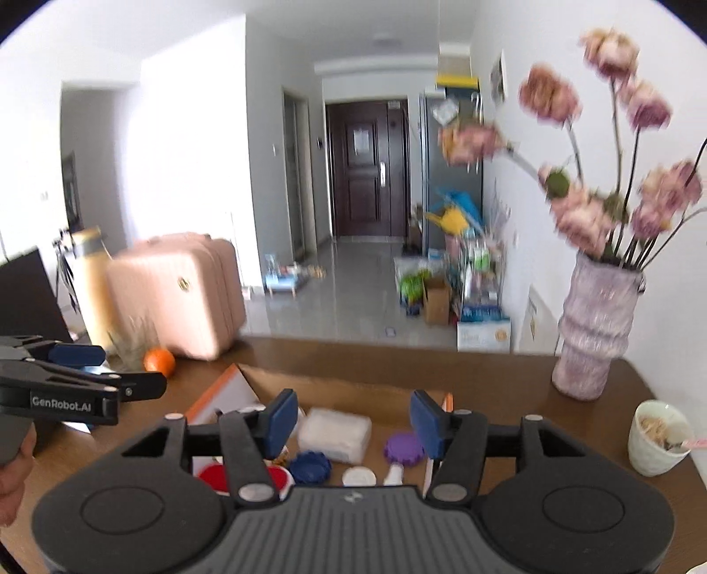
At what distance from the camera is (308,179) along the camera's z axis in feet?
12.42

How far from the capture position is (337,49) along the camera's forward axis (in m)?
2.94

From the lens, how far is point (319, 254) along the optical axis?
4.18 metres

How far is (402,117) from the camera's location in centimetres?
385.8

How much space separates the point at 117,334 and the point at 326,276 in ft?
9.34

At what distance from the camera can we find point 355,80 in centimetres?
369.4

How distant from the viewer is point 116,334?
570mm

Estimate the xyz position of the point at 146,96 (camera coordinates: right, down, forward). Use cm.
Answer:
(-211.5, -225.8, 223.7)

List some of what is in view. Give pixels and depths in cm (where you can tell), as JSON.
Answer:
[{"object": "white bowl", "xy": [659, 437]}, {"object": "white container", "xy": [334, 428], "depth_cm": 40.8}, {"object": "purple lid", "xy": [402, 448], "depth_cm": 39.7}, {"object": "blue lid", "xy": [312, 466], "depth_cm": 37.5}]

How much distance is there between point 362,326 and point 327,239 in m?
2.77

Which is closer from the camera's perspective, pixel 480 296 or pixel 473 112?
pixel 480 296

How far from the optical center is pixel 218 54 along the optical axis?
2.00 m

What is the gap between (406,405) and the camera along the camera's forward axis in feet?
1.42

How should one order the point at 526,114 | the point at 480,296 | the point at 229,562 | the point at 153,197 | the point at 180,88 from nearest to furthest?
the point at 229,562 < the point at 526,114 < the point at 480,296 < the point at 180,88 < the point at 153,197

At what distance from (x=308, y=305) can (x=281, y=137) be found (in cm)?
182.1

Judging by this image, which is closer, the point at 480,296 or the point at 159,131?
the point at 480,296

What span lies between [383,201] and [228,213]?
97.26 inches

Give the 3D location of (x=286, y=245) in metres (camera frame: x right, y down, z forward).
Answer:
(-0.749, -0.796, 3.453)
